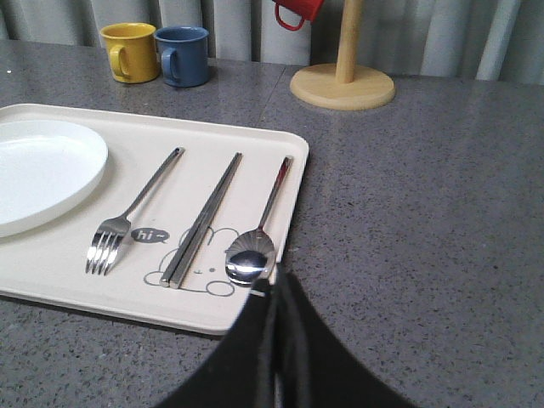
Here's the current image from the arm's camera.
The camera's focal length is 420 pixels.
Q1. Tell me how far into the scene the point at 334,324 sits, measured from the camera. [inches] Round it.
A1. 11 inches

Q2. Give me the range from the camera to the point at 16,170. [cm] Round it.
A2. 41 centimetres

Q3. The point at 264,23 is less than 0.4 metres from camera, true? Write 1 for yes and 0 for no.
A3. 0

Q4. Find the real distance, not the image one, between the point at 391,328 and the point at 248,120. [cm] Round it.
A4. 32 centimetres

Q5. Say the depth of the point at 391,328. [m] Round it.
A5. 0.28 metres

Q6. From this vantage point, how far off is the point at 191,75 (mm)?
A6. 594 millimetres

